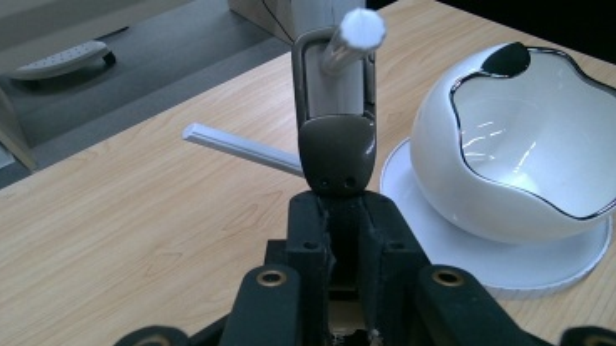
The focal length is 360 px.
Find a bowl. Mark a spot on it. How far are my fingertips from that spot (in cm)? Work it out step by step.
Where the fingertips would meet: pixel (332, 224), depth ≈ 11.4 cm
Bowl: pixel (524, 136), depth ≈ 27.5 cm
Ahead = object depth - fingertip depth = 27.5 - 11.4 = 16.1 cm
Right of the fingertips ≈ 16.1 cm
Down from the fingertips ≈ -5.7 cm
Straight-line distance = √(ahead² + right² + down²) = √(16.1² + 16.1² + (-5.7)²) = 23.5 cm
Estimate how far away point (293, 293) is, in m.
0.068
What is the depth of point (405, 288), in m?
0.079
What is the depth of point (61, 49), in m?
1.172
